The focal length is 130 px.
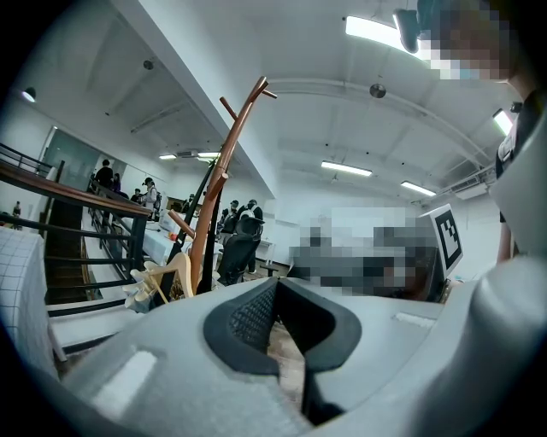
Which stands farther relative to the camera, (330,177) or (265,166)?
(330,177)

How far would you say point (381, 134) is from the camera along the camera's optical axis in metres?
1.93

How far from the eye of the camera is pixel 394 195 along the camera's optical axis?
3.41 metres

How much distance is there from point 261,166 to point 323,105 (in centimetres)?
167.6

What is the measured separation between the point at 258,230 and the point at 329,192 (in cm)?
348.1

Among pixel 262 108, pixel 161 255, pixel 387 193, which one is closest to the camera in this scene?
pixel 161 255

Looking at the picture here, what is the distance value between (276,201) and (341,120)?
279.3cm

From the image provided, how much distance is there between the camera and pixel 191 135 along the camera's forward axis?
123.99 inches

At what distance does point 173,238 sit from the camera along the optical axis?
3.462 ft

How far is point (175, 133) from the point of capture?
305.4cm

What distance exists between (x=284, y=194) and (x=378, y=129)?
9.991 feet

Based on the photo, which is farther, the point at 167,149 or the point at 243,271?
the point at 167,149

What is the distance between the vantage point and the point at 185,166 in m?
4.63

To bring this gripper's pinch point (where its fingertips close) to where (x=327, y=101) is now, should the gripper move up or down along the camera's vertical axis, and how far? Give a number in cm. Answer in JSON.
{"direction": "up", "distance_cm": 207.1}

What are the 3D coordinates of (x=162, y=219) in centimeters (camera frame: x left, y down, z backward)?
(141.3, 4.4, -133.1)

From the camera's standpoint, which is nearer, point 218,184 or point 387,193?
point 218,184

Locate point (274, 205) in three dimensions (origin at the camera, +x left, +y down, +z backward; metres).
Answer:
(0.003, -0.352, -4.075)

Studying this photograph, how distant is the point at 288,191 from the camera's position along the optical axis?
412.3 cm

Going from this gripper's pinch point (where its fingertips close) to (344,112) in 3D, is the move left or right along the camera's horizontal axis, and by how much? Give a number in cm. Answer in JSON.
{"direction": "right", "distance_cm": 127.8}

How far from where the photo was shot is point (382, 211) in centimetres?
344.7

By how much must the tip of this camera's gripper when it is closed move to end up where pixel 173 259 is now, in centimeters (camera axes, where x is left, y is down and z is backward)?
(27.7, 6.0, -17.0)

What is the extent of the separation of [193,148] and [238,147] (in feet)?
11.86

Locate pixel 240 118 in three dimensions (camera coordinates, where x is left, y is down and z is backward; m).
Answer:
(0.111, -0.320, -0.353)

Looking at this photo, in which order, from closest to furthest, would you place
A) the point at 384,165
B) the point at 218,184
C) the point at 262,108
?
the point at 218,184, the point at 262,108, the point at 384,165

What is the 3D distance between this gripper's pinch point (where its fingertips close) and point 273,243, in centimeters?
388.0

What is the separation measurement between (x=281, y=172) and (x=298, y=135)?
1.54 meters

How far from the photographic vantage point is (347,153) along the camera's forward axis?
111.09 inches
